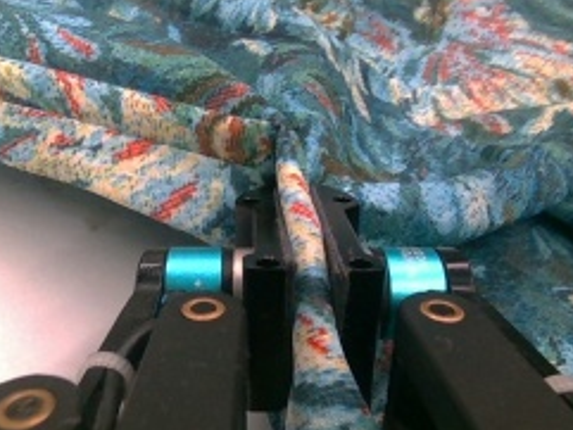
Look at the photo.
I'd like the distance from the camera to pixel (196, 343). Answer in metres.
0.062 meters.
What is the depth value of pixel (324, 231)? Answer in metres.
0.090 meters.
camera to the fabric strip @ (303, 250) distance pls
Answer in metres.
0.087 meters.
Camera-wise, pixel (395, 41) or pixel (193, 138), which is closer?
Pixel (193, 138).
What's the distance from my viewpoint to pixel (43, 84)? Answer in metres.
0.107 meters.
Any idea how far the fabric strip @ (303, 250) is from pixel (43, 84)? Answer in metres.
0.067 meters.
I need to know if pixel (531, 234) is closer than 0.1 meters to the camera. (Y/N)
N.
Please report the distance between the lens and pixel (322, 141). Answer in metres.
0.116 meters.
